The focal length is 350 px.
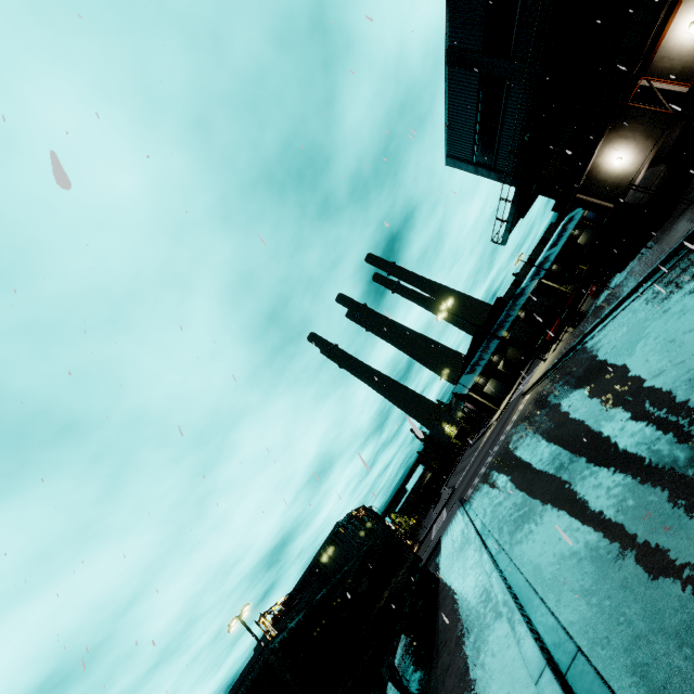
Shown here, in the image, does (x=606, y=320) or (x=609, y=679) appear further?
(x=606, y=320)

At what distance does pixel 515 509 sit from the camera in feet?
39.4

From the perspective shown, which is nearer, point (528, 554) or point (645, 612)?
point (645, 612)

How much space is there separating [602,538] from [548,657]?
2.06 metres

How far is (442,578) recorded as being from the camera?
50.7ft

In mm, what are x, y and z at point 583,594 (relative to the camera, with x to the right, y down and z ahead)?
(3638, 3805, 5328)

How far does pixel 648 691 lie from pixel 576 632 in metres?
1.77

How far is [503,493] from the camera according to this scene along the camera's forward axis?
50.5 feet

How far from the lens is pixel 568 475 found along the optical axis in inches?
355

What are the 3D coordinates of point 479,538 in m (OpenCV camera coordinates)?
(5.02, 7.24, 13.12)

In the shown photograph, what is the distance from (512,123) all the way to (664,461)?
25.2 meters

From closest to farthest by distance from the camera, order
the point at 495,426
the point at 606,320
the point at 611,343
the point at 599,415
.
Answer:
the point at 599,415
the point at 611,343
the point at 606,320
the point at 495,426

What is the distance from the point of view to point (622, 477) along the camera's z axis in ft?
20.7

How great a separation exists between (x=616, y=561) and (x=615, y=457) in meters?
2.70

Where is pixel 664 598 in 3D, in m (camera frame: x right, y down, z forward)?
(3.54, 2.80, 3.87)

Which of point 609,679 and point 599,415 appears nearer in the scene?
point 609,679

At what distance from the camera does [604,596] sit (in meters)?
4.84

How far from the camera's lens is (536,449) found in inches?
570

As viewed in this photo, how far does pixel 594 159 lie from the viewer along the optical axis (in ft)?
72.3

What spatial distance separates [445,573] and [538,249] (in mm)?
79952

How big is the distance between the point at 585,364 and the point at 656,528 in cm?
1239

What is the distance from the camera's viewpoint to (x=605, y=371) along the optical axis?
37.8ft

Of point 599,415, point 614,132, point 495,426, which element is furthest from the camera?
point 495,426
